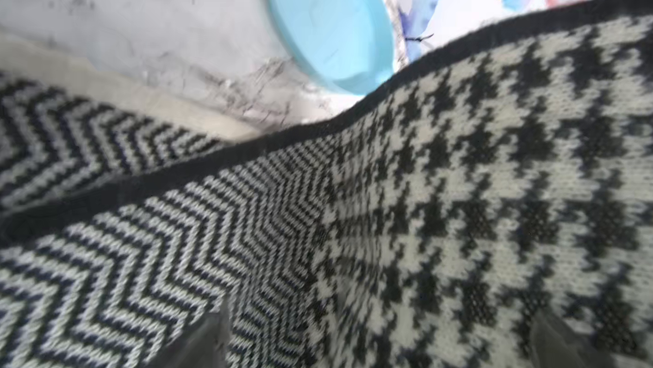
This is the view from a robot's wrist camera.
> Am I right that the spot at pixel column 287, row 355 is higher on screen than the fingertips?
no
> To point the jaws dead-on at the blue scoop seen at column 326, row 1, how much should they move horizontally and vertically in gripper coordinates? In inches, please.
left by 1.8 inches, up by 2.7 inches
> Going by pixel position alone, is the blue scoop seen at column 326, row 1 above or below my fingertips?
above
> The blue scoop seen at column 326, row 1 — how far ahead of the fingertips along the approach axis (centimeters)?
approx. 27.4 centimeters
